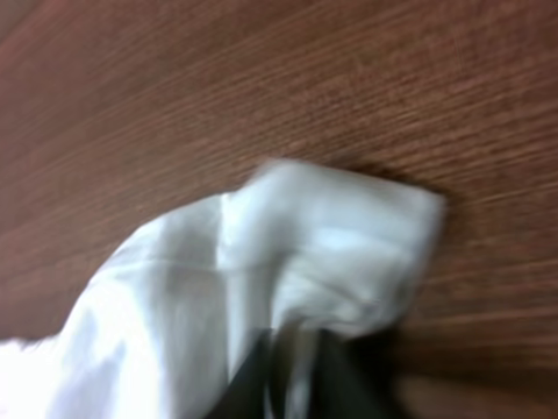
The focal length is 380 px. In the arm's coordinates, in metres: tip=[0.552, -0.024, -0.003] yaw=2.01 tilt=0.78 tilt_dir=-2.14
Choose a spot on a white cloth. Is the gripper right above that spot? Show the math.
White cloth: pixel (284, 256)
Where the gripper would land: (315, 342)
Offset right in the image ≈ -0.006 m
Offset up in the image ≈ 0.023 m
Image right, in the arm's axes = (cos(yaw), sin(yaw)) = (cos(2.01), sin(2.01)) = (-0.425, 0.905)
Image up, in the arm's axes = (-sin(yaw), cos(yaw)) = (-0.905, -0.425)
Move = offset right × image right + offset up × image up = -0.006 × (-0.425, 0.905) + 0.023 × (-0.905, -0.425) = (-0.018, -0.015) m
New position = tip + move = (0.552, -0.024) + (-0.018, -0.015) = (0.534, -0.039) m
Length of the move = √((-0.018)² + (-0.015)²) = 0.023 m
Lined up (within 0.02 m)? 0.023 ≥ 0.02, so no
